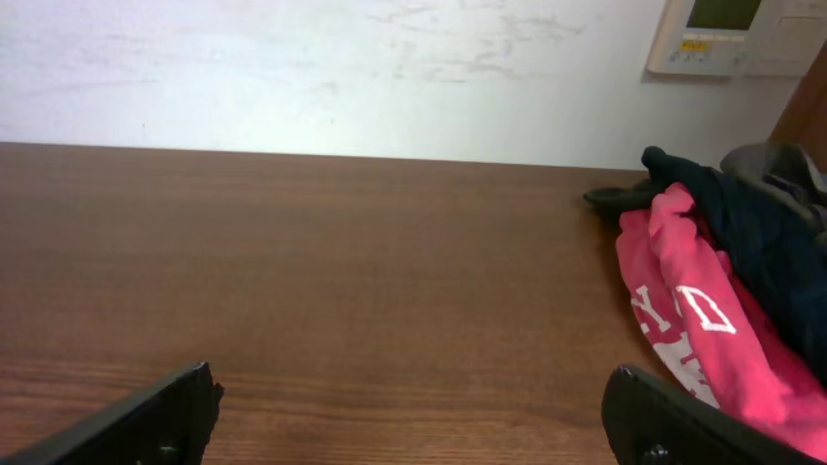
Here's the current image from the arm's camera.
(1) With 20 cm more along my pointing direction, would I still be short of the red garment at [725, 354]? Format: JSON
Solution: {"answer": false}
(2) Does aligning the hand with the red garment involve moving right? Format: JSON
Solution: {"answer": true}
